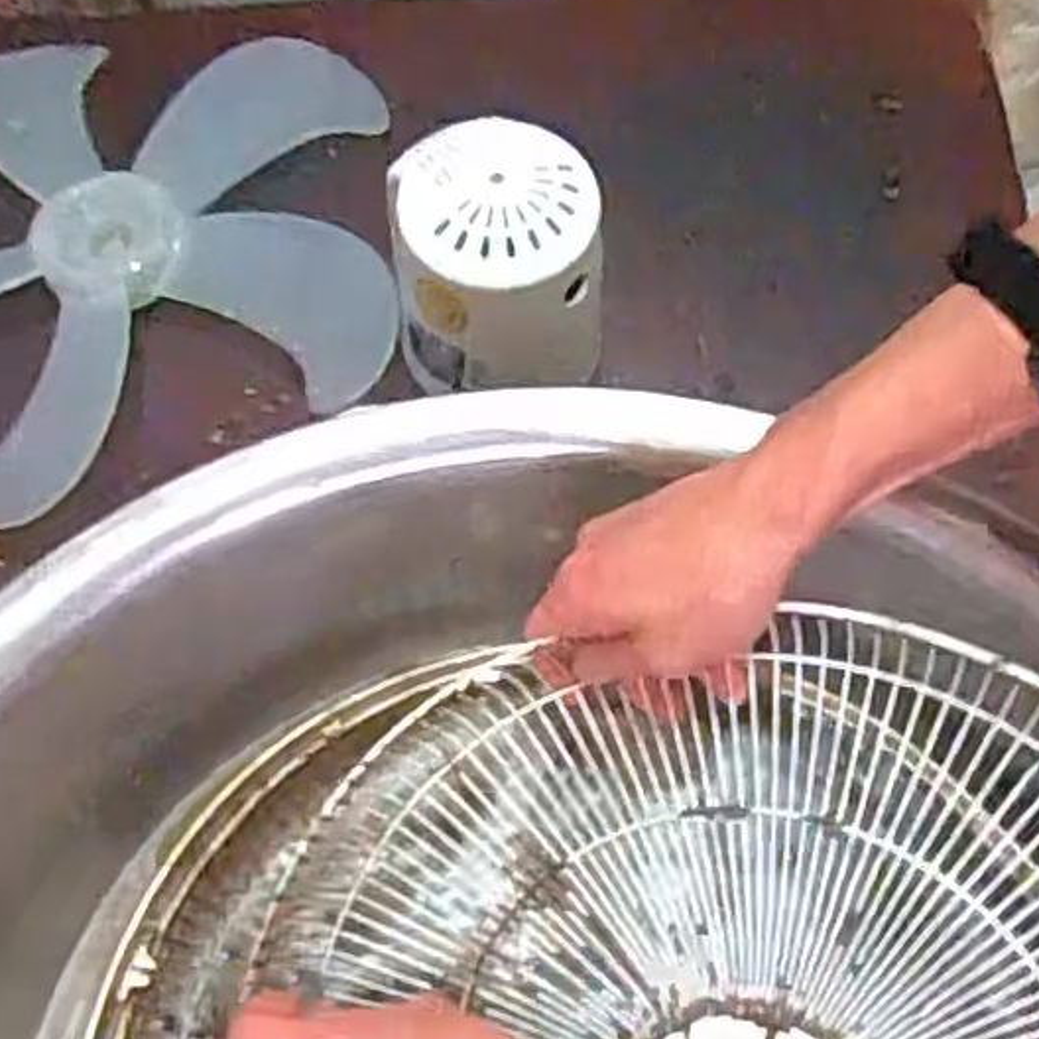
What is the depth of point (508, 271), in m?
0.595
